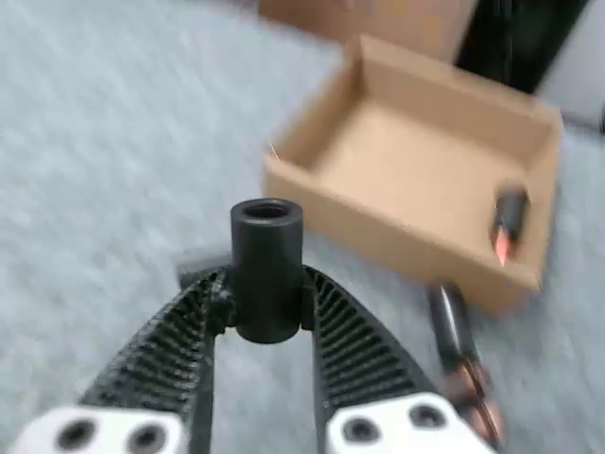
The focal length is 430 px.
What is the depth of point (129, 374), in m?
0.088
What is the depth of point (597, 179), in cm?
31.0
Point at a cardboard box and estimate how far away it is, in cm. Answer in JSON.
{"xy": [393, 165], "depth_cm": 31.7}
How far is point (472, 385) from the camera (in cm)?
20.8
